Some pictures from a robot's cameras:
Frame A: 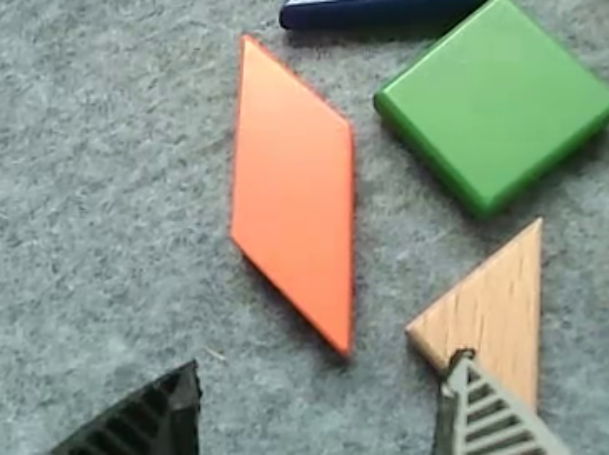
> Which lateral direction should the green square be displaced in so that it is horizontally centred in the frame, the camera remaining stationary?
left
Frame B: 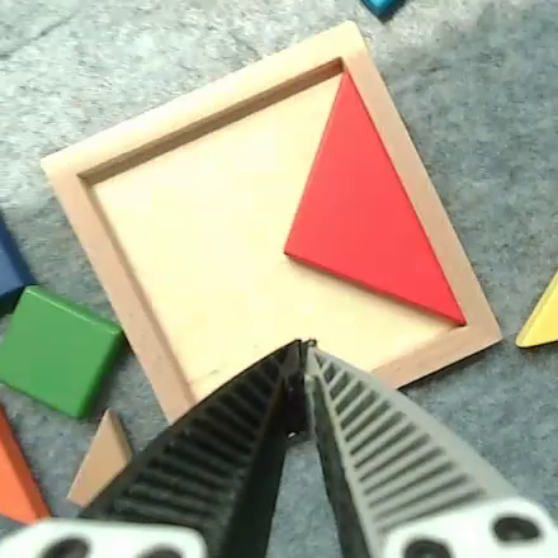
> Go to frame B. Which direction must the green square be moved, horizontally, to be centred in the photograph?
right
